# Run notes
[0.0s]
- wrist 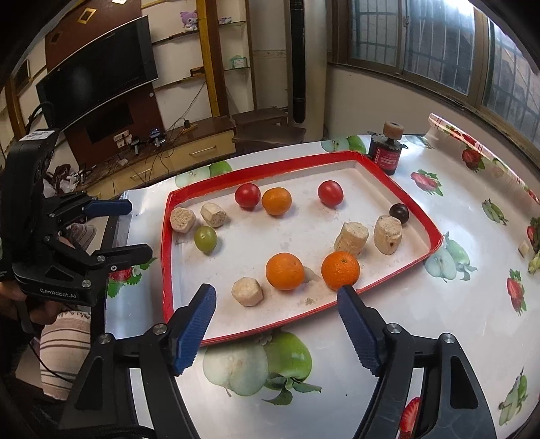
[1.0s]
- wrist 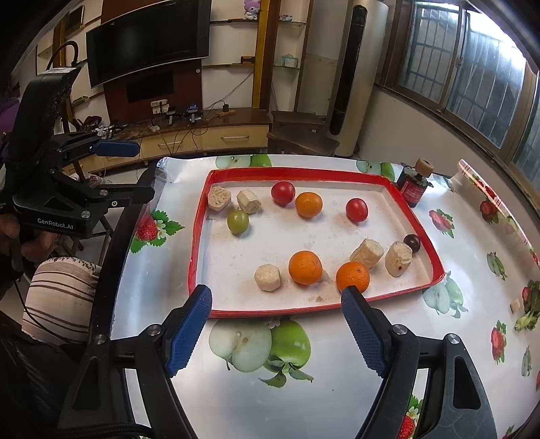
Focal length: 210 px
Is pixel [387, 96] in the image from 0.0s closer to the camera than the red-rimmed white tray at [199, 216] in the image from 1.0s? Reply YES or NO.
NO
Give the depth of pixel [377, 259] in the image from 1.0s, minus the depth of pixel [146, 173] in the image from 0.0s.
-124.5 centimetres
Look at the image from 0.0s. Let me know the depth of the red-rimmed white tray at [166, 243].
20.5 centimetres
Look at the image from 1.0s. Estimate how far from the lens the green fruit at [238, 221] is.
23.3 centimetres
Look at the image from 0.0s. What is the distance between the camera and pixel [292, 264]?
17.7 centimetres
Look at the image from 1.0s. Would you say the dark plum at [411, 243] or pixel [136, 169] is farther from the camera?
pixel [136, 169]
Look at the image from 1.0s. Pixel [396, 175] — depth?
36.9 centimetres
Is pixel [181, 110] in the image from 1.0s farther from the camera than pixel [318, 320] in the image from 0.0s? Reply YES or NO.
YES
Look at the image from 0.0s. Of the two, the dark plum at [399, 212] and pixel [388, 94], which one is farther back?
pixel [388, 94]
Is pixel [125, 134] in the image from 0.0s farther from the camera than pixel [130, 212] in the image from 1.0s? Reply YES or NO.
YES
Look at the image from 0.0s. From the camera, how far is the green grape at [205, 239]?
21.1 centimetres
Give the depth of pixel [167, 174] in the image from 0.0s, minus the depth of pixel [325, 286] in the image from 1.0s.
135.2 centimetres
